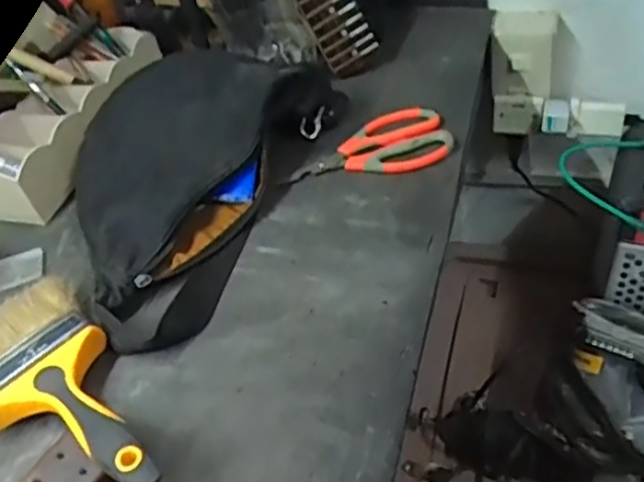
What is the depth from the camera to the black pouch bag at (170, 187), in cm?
60.3
